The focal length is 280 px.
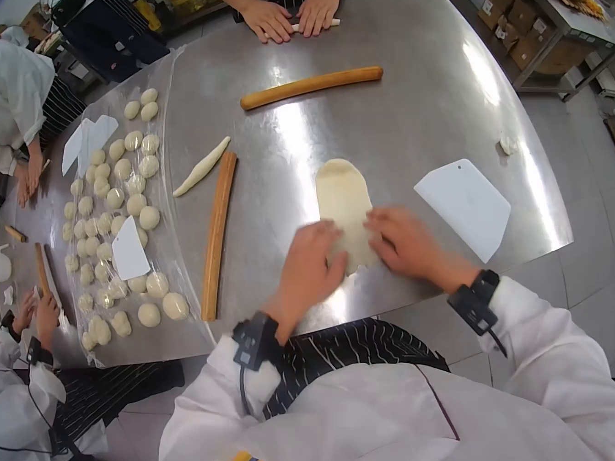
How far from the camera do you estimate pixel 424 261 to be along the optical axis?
1.167ft

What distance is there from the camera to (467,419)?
0.170 metres

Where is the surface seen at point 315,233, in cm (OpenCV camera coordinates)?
(1.1, 0.5, 40.3)

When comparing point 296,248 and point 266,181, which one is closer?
point 296,248

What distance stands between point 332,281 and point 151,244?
0.383m

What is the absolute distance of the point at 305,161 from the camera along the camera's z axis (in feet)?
1.665

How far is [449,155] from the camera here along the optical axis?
470mm

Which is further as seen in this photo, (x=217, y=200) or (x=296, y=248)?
(x=217, y=200)

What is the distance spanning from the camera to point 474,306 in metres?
0.288

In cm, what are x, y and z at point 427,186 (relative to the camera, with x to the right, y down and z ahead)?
(21.1, -8.0, 46.2)

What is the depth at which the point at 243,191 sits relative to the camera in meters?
0.515

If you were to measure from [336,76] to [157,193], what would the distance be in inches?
16.93

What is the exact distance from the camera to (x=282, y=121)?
530mm

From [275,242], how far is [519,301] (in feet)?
1.269

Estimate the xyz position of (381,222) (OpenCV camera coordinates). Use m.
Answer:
(0.108, -0.012, 0.401)

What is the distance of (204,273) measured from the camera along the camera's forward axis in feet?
1.564

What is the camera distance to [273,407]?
0.431 metres

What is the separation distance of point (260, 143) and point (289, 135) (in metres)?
0.058

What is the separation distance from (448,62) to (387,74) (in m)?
0.162

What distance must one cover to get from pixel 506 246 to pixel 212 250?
54.2cm
